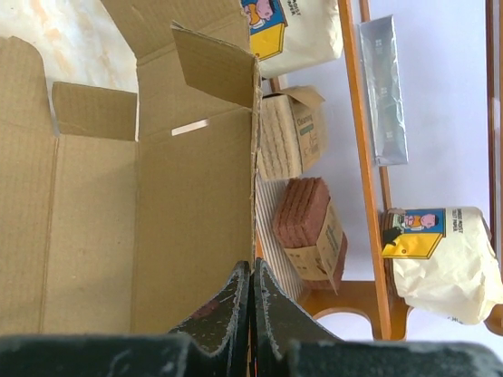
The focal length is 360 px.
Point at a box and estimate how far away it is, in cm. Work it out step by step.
Location: (293, 136)
Edges: (292, 87), (292, 177)
Apparent size = 177 - 87 = 90 px
Physical size ≈ 11.2 cm
Depth = focal length · physical size / apparent size = 360 · 11.2 / 90 = 44.8 cm
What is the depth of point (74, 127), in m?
0.22
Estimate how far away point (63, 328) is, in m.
0.19
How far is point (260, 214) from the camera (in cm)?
46.2
